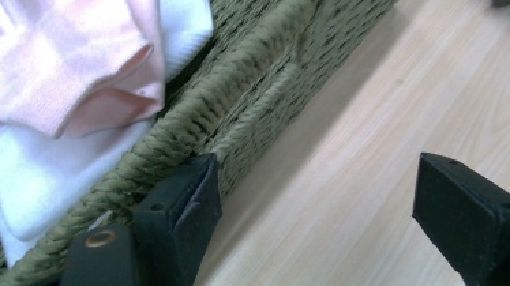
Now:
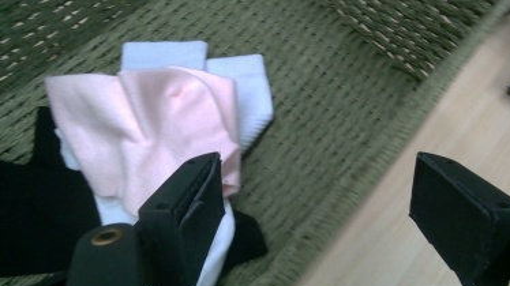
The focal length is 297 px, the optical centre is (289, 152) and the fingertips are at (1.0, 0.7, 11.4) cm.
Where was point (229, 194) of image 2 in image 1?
[152, 113]
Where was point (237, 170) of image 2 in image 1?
[161, 83]
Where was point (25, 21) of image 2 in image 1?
out of view
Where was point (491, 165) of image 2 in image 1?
[478, 83]
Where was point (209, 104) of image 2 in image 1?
out of view
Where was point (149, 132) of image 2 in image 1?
[18, 16]
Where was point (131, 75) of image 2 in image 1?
out of view
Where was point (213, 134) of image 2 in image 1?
[121, 33]
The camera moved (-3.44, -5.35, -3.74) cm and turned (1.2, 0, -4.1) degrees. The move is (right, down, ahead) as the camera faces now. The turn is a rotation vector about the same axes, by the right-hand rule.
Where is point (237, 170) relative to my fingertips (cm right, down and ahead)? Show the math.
Match in image 1: (161, 83)
Lens distortion: small
With the camera's turn undone = (161, 83) rotated by (-1.2, 0, 4.1) degrees = (167, 81)
Disparity in y = 81 − 170 = -89 px
Pixels from centre = 81 − 152 = -71 px
Depth = (focal length × move down − pixels from centre × move ahead) ÷ disparity = (297 × (-5.35) − (-71) × (-3.74)) ÷ (-89) = (-1588.95 − 265.54) ÷ (-89) = -1854.49 ÷ (-89) = 20.8 cm
Right of the camera = (x − centre x) × depth ÷ focal length = (237 − 289) × 20.8 ÷ 297 = -3.6 cm
Down from the camera = (y − centre y) × depth ÷ focal length = (170 − 152) × 20.8 ÷ 297 = 1.3 cm
Offset = (right, down, depth) − fingertips = (-3.6, 1.3, 20.8) − (1.0, 0.7, 11.4) = (-4.6, 0.6, 9.4) cm
Is that point where the fingertips would close? no
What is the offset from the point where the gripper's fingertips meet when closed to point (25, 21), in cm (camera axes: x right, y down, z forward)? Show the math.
Match in image 1: out of view, so can't triangulate
Depth by eye ≈ 21.6 cm
Right of the camera ≈ -19.4 cm
Down from the camera ≈ -9.7 cm
Offset = (right, down, depth) − fingertips = (-19.4, -9.7, 21.6) − (1.0, 0.7, 11.4) = (-20.4, -10.4, 10.2) cm
Is that point where the fingertips would close? no
